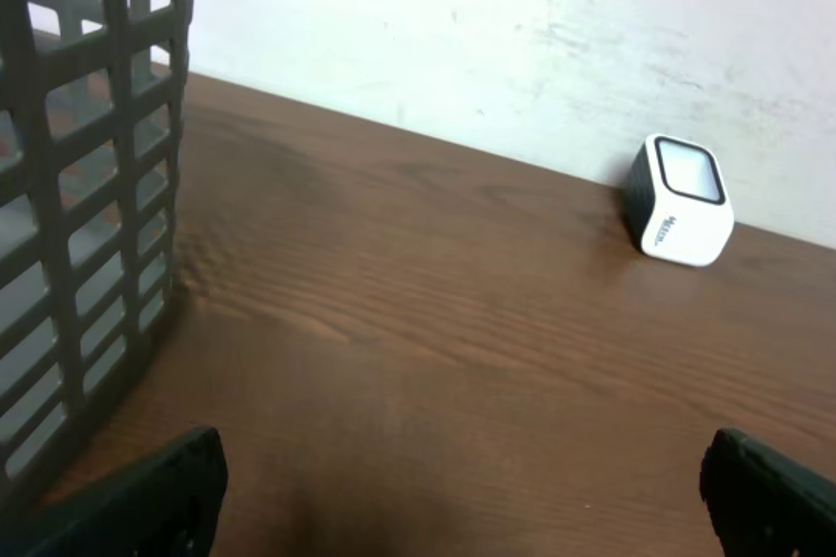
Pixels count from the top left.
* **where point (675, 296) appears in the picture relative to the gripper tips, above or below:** above
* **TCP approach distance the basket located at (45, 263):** 2.3 in
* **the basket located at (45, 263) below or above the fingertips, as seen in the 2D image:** above
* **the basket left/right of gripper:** left
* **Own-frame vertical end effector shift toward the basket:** up
